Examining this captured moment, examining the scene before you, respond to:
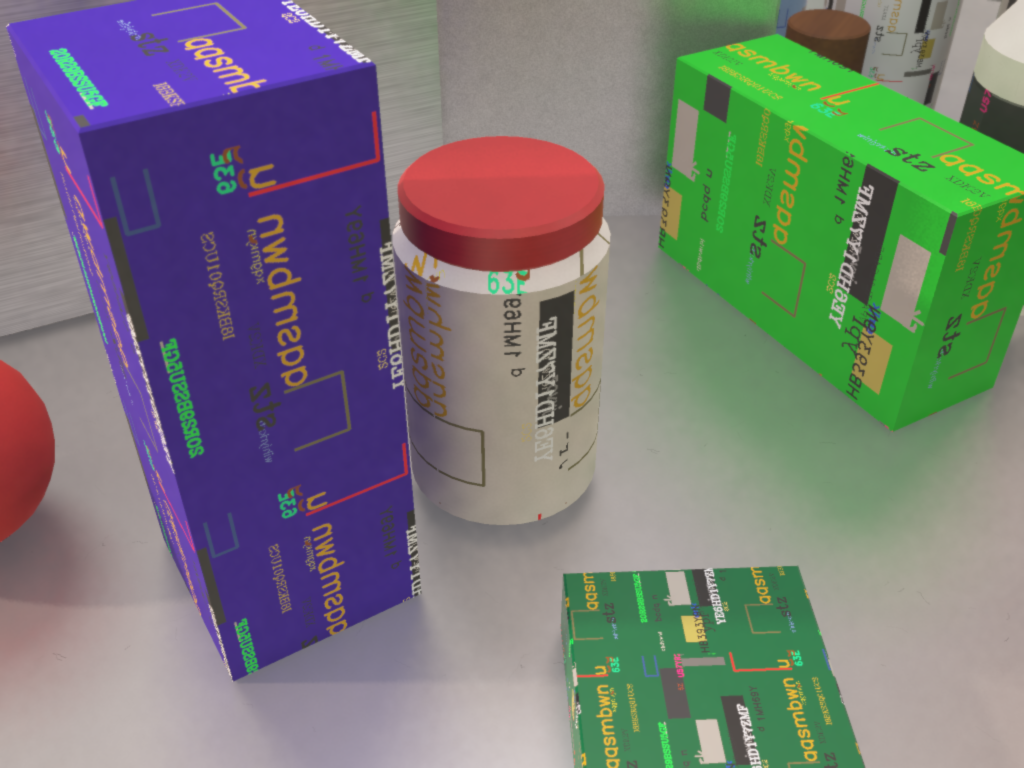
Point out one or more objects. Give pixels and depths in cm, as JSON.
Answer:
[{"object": "jar", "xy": [502, 324], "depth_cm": 32.8}]

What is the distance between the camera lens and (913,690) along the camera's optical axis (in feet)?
1.103

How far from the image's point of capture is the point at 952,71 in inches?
28.52

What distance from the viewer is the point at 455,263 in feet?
1.053

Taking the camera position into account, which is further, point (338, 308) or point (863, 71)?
point (863, 71)

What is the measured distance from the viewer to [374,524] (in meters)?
0.334

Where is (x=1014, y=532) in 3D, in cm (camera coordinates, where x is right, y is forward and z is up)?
(18.7, 39.0, -5.5)

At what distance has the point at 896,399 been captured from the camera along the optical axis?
42.4cm

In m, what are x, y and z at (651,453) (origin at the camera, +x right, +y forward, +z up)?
(0.056, 0.423, -0.028)

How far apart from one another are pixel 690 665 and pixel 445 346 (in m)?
0.124

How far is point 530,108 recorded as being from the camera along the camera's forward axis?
0.531 metres

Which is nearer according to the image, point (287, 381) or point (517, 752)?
point (287, 381)

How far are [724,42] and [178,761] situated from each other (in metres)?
0.399

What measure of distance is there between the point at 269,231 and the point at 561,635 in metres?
0.172

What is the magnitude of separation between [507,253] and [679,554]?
0.446 ft

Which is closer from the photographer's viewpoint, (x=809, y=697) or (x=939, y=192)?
(x=809, y=697)

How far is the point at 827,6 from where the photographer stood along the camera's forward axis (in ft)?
1.952

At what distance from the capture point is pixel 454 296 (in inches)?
12.79
